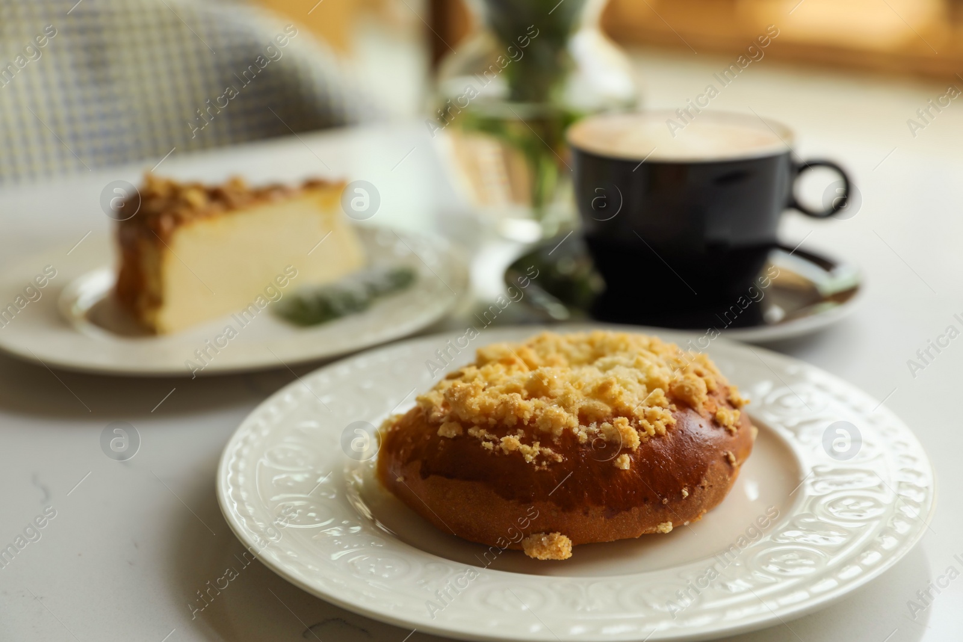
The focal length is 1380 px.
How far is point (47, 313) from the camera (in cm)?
55.6
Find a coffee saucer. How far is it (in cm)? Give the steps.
Position in the image: (747, 319)
Opposite edges: (505, 281), (857, 301)
Size in the image = √((857 − 505)² + (301 − 281)²) = 353 px
Real size ≈ 14.5 cm
Depth = focal length × real size / size in the image = 1380 × 14.5 / 353 = 56.7 cm
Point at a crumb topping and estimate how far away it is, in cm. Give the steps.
Position in the image: (576, 394)
Opposite edges: (420, 402), (726, 382)
Size in the image = √((726 − 420)² + (402 − 382)²) = 307 px
Real size ≈ 9.5 cm
Depth = focal length × real size / size in the image = 1380 × 9.5 / 307 = 42.7 cm
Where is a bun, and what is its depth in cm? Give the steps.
Position in the image: (568, 442)
Opposite edges: (378, 465), (750, 425)
Size in the image = √((750 − 378)² + (465 − 425)²) = 374 px
Real size ≈ 11.4 cm
Depth = focal length × real size / size in the image = 1380 × 11.4 / 374 = 42.1 cm
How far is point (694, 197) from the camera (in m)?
0.539
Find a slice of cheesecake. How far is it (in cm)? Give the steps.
Position in the image: (229, 247)
Opposite edges: (120, 269), (349, 226)
Size in the image = √((349 − 120)² + (269 − 226)²) = 233 px
Real size ≈ 10.2 cm
Depth = focal length × real size / size in the image = 1380 × 10.2 / 233 = 60.4 cm
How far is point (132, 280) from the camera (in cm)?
57.9
